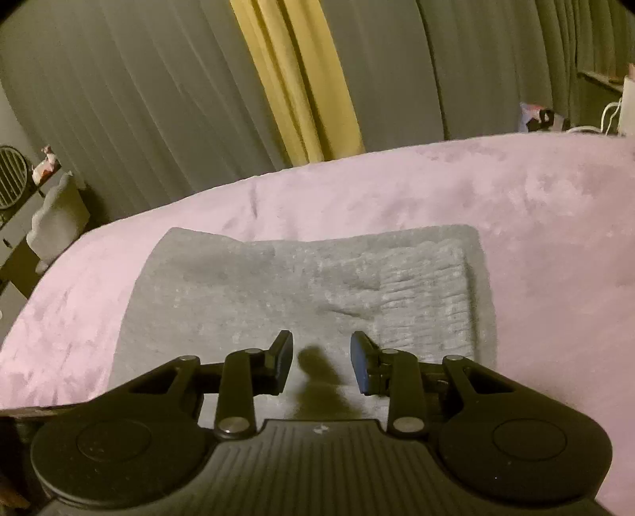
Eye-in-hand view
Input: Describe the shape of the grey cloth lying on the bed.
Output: It is roughly a flat four-sided shape with rounded corners.
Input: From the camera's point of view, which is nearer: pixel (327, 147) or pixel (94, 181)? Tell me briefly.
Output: Going with pixel (327, 147).
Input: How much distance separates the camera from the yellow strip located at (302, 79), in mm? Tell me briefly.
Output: 932mm, roughly.
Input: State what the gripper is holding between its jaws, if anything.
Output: Nothing, the jaws are empty.
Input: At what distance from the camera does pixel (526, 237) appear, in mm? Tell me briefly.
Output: It's 254mm away.
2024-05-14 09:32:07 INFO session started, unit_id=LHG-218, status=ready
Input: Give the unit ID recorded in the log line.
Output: LHG-218
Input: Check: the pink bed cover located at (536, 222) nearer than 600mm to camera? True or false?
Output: True.
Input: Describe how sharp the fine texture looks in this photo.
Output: The image looks rather soft, with fine texture smoothed out in places.
